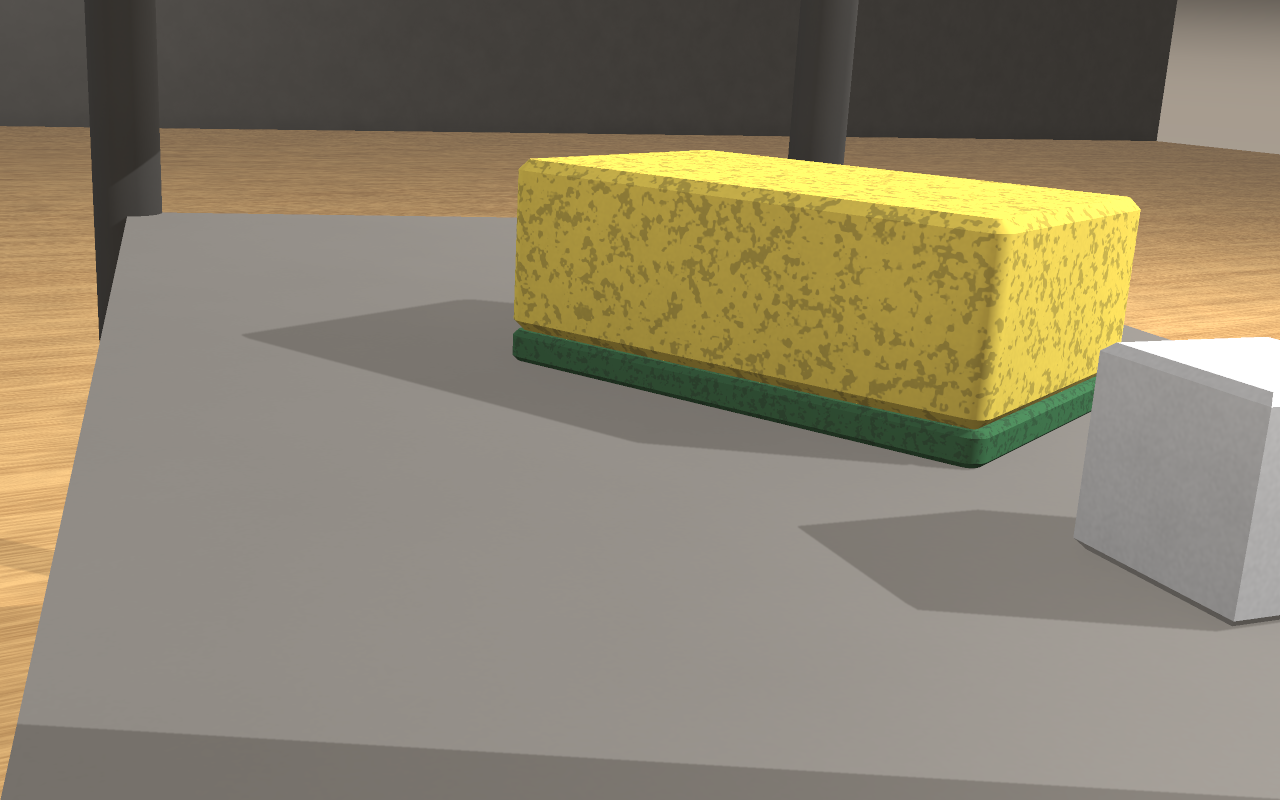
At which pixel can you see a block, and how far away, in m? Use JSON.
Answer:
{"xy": [1188, 471], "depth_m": 0.162}

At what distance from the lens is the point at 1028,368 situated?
0.723ft

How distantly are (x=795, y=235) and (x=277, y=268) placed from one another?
0.567ft

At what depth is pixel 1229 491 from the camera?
0.156 metres

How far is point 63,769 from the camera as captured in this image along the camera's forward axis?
0.378 feet

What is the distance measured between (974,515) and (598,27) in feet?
12.412

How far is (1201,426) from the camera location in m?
0.160

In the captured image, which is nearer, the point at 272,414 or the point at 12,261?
the point at 272,414

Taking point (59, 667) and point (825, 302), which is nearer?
point (59, 667)

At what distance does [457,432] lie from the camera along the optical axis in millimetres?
217

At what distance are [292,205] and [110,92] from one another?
5.504ft

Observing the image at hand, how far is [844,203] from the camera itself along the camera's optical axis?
0.719ft

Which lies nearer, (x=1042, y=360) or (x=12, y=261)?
(x=1042, y=360)

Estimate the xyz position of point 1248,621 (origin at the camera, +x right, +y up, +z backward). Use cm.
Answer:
(7.0, -2.5, -15.8)

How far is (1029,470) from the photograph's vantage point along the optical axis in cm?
21.5

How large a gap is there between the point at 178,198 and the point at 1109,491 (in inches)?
80.26

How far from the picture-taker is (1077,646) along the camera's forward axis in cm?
15.1

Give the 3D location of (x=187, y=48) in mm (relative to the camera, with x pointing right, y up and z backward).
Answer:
(-1062, 825, -3248)
